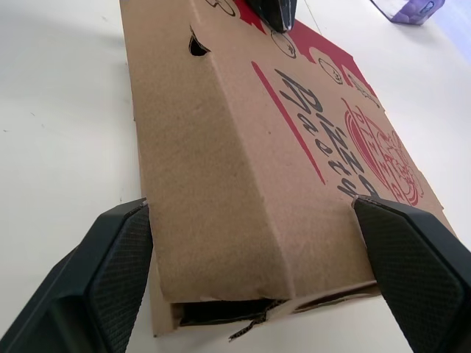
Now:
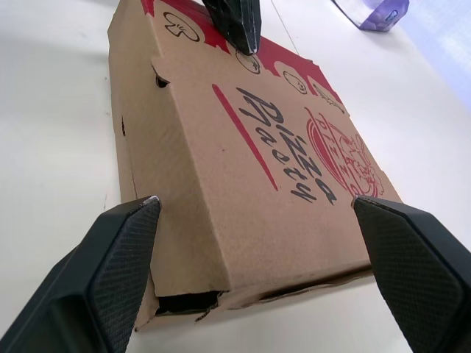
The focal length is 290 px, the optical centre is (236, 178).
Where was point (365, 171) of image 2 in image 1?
[404, 171]
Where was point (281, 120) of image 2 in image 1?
[320, 109]
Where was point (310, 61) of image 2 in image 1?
[344, 50]
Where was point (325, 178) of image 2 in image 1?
[367, 175]
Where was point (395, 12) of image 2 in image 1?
[431, 4]
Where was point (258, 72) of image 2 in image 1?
[294, 56]
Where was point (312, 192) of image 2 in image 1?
[357, 189]
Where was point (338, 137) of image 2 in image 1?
[375, 133]
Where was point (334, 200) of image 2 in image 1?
hidden
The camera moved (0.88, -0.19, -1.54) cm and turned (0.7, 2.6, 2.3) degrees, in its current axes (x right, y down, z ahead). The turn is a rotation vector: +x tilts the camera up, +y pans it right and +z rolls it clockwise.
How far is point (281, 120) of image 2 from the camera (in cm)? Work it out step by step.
In image 1: (320, 109)
Lens distortion: small
With the camera's turn undone = (320, 109) rotated by (-0.7, -2.6, -2.3) degrees = (303, 111)
Shift in x = 303 − 281 = 22 px
Pixels from centre = 303 − 236 = 67 px
Depth = (focal length × move right − pixels from centre × move ahead) / shift = (290 × 0.88 − 67 × (-1.54)) / 22 = (255.2 − (-103.18)) / 22 = 358.38 / 22 = 16.3 cm
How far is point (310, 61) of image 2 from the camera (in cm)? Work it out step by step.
In image 1: (344, 50)
Lens distortion: small
With the camera's turn undone = (344, 50) rotated by (-0.7, -2.6, -2.3) degrees = (324, 52)
Shift in x = 324 − 310 = 14 px
Pixels from centre = 324 − 236 = 88 px
Depth = (focal length × move right − pixels from centre × move ahead) / shift = (290 × 0.88 − 88 × (-1.54)) / 14 = (255.2 − (-135.52)) / 14 = 390.72 / 14 = 27.9 cm
